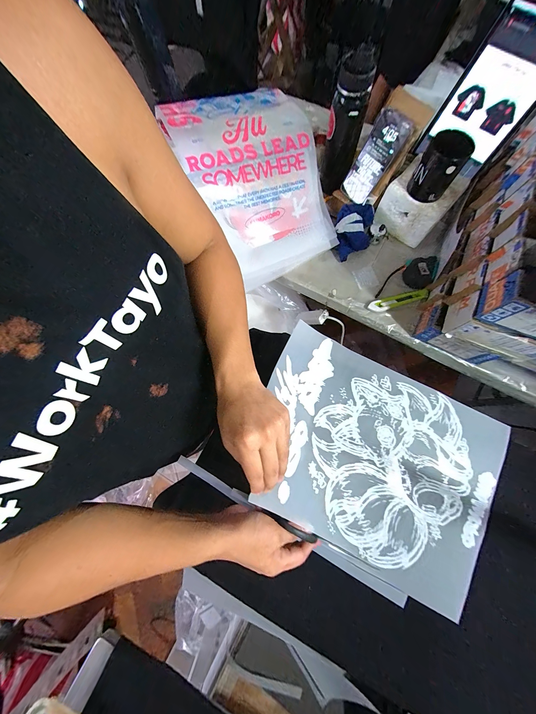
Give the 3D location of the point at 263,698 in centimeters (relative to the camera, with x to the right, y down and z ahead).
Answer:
(-0.7, 58.1, 41.3)

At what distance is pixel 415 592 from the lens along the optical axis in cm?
35.3

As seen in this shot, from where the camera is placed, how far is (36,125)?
13.2 centimetres

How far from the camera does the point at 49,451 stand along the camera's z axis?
0.17 metres

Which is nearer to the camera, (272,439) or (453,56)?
(272,439)

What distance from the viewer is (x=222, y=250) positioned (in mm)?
324

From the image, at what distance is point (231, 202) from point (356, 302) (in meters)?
0.38

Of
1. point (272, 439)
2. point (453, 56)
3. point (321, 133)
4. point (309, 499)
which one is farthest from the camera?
point (453, 56)

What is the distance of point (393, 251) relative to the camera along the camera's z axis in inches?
25.80

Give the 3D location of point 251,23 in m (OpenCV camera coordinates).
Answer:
(-0.076, -1.566, 1.141)

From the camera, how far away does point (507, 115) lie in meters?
0.51

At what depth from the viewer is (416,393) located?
0.43 meters

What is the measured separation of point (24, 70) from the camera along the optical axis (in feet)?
0.41

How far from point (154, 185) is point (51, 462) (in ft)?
0.77

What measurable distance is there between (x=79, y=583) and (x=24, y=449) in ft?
0.62

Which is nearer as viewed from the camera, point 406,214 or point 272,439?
point 272,439

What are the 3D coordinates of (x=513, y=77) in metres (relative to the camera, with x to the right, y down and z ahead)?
(0.478, -0.544, 0.474)

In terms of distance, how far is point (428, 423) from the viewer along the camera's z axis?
1.360ft

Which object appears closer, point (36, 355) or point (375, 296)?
point (36, 355)

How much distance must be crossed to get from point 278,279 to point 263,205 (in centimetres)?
17.8

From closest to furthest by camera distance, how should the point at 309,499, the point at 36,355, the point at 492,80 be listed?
1. the point at 36,355
2. the point at 309,499
3. the point at 492,80

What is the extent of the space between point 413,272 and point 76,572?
0.80 metres

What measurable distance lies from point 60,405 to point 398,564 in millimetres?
477
